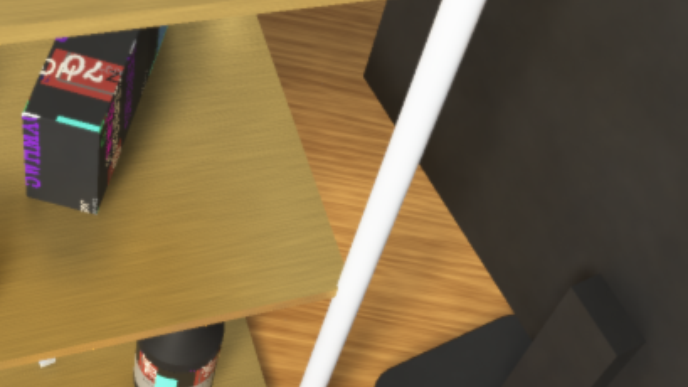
the bottle located at (177,367) camera depth (inches):
36.8
measured distance the bottle located at (177,367) to the spot at pixel (88,12) (inches):
19.6
the spot at pixel (88,12) depth estimate (inches):
18.8
depth reading for the spot at pixel (483,100) (inches):
35.0
the spot at pixel (483,276) depth estimate (inches):
44.8
nearer to lens (the spot at pixel (51,386) / the spot at pixel (668,283)):
spot at pixel (668,283)
depth to the spot at pixel (14,59) (inches):
31.9
the spot at pixel (497,342) depth (from camera) (inches):
43.0
